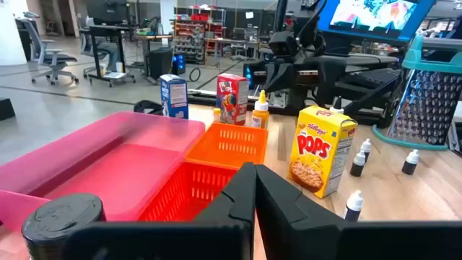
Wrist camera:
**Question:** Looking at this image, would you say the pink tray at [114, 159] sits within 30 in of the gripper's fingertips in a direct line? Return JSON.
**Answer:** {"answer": true}

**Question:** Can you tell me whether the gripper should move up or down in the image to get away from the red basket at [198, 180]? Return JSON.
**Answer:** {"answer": "up"}

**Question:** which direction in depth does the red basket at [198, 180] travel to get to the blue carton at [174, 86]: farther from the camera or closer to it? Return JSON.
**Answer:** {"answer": "farther"}

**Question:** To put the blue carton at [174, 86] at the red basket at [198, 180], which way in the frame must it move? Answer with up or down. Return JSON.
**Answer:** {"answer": "down"}

